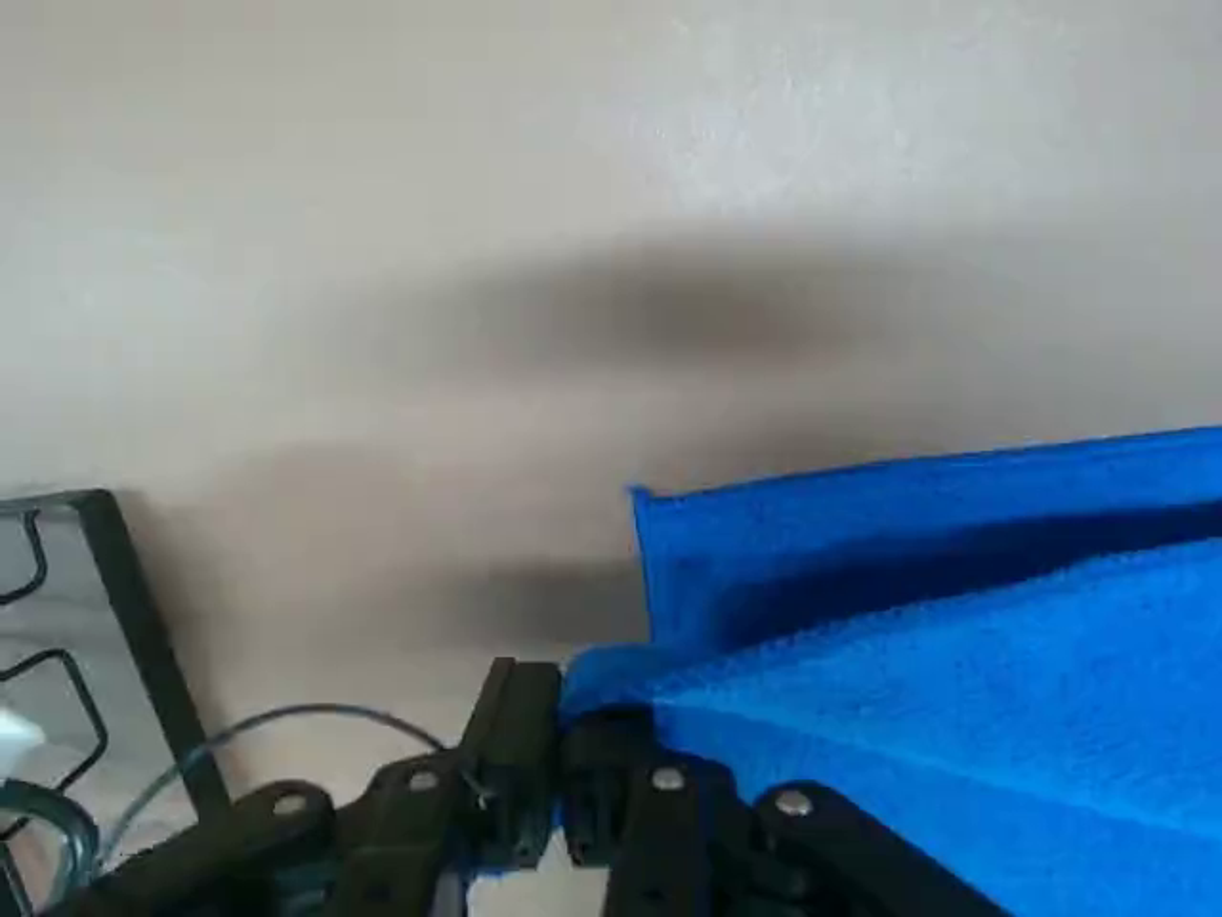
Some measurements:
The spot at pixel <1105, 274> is 0 centimetres above the table.
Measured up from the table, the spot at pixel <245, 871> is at 13 centimetres.
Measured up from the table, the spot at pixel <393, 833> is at 13 centimetres.
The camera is 19 centimetres above the table.
